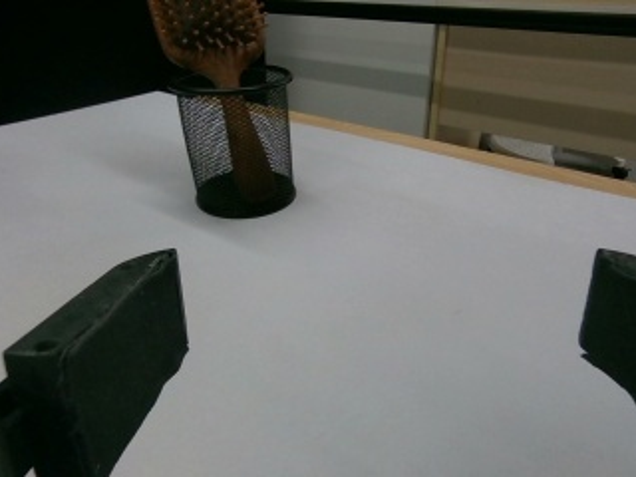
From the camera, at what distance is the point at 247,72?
13.94 inches

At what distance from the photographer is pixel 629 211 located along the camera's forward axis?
1.088 ft

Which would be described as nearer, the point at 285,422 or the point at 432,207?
the point at 285,422

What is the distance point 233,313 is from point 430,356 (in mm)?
110

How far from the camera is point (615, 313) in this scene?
0.267ft

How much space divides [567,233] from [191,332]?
266 millimetres

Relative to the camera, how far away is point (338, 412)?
18.8 cm

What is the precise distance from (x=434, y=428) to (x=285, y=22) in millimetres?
1771

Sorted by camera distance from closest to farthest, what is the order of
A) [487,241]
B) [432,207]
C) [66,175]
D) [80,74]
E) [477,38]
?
[487,241], [432,207], [66,175], [80,74], [477,38]

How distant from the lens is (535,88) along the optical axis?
4.225ft

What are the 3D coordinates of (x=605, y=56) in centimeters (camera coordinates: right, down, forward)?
(79.3, -50.2, 113.8)

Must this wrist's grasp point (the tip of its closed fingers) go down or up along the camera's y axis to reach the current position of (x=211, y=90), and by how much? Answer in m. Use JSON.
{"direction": "up", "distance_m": 0.104}

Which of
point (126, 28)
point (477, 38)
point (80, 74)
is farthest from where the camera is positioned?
point (477, 38)

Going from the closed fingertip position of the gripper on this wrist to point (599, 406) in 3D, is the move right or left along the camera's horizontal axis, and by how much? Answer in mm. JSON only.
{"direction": "right", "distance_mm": 109}

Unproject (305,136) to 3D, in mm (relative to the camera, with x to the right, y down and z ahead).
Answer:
(-14, -120, 509)

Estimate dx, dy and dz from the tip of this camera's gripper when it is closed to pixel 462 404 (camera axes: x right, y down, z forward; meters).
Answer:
(0.049, 0.067, 0.076)

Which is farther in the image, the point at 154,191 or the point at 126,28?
the point at 126,28

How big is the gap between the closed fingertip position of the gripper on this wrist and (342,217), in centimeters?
22.7

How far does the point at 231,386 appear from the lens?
0.202 meters

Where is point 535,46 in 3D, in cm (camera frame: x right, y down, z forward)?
(64.2, -56.6, 123.0)

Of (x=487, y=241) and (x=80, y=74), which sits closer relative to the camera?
(x=487, y=241)

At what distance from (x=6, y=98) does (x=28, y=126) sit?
1.511 ft

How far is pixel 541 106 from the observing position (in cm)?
130.2

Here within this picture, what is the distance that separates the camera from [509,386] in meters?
0.195

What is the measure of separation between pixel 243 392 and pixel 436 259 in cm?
15.2

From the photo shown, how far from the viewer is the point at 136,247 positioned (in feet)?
1.006

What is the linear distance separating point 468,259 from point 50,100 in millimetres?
1035
